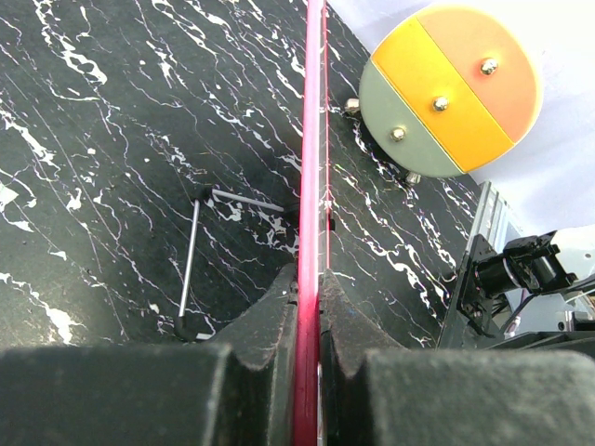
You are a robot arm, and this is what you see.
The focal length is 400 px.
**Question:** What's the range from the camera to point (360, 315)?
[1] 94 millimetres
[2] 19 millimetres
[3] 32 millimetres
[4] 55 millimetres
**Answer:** 1

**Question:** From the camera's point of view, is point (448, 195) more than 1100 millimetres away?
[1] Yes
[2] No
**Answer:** 2

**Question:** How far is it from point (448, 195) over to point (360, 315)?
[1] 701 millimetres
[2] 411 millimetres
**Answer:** 1

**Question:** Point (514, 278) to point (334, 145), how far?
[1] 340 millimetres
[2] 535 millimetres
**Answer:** 1

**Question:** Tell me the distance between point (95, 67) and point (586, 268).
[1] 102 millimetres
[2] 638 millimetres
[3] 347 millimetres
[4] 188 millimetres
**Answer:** 2

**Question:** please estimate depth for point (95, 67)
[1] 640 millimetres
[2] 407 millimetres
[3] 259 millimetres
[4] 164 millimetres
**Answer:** 2

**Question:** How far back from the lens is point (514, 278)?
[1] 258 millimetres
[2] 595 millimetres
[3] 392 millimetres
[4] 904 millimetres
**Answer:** 2

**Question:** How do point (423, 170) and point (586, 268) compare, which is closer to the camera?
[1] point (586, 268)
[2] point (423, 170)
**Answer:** 1

